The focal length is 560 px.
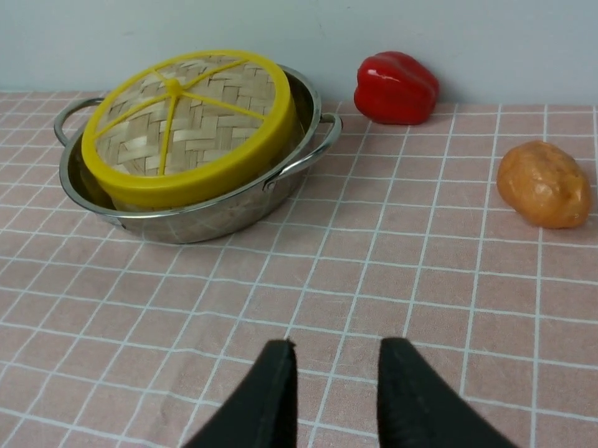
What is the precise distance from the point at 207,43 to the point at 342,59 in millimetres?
186

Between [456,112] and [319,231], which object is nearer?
[319,231]

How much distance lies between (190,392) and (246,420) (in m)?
0.388

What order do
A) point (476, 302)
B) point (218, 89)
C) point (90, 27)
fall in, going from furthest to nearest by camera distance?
point (90, 27) > point (218, 89) > point (476, 302)

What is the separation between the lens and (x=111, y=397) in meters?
0.462

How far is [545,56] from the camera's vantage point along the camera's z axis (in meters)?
0.598

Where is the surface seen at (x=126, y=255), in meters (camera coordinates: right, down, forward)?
(-0.178, 0.033, 0.589)

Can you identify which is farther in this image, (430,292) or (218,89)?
(218,89)

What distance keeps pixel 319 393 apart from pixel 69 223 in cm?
38.1

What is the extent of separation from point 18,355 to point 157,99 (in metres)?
0.280

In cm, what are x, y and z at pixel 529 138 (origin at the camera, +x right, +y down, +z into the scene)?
(24.1, -9.0, 58.7)

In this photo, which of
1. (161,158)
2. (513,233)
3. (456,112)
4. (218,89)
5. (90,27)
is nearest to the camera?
(513,233)

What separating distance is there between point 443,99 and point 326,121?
0.188 meters

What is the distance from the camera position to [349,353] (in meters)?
0.442

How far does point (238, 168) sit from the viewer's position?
0.526 meters

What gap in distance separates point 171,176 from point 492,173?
1.023 ft

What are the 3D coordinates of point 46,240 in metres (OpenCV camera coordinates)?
(-0.279, 0.018, 0.637)

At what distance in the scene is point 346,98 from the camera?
2.395 ft

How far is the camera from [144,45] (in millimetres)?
792

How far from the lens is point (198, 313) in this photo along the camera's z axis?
508mm

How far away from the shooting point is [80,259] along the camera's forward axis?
60.0cm

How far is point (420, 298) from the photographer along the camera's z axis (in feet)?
1.530

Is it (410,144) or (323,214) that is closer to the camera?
(323,214)
